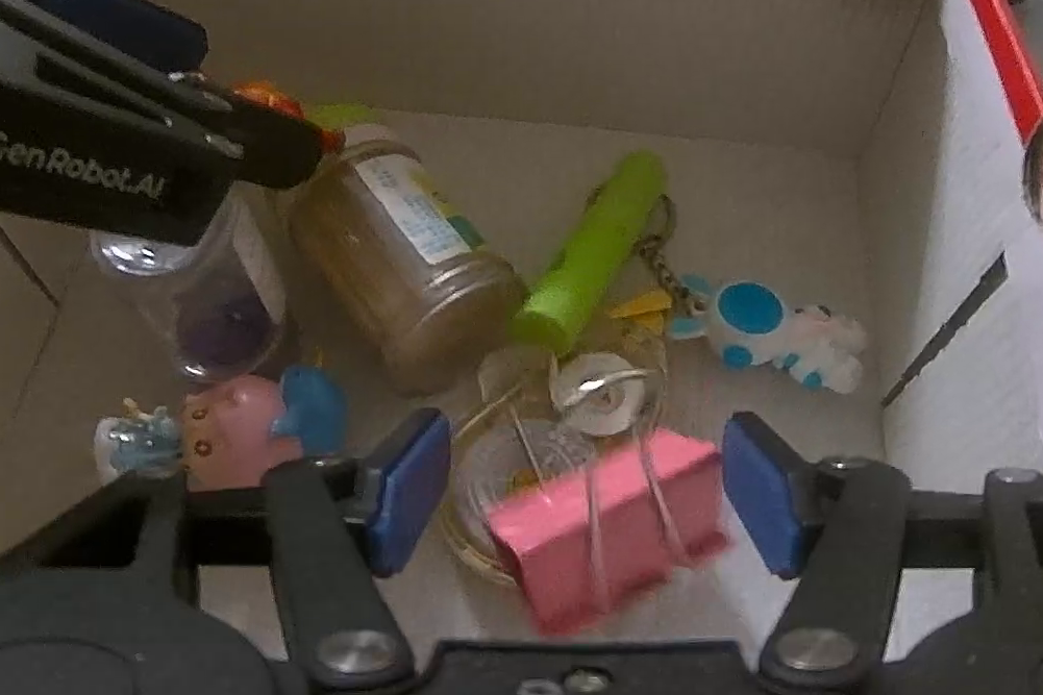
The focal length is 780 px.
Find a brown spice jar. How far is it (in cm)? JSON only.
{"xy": [408, 255], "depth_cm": 18.9}
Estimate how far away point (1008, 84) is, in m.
0.15
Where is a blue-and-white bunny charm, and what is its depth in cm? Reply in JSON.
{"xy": [773, 328], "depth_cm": 21.1}
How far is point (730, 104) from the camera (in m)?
0.26
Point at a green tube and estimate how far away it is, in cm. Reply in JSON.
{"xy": [596, 245], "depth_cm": 21.3}
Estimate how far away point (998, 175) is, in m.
0.16
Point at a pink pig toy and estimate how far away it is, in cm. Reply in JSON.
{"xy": [237, 422], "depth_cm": 17.5}
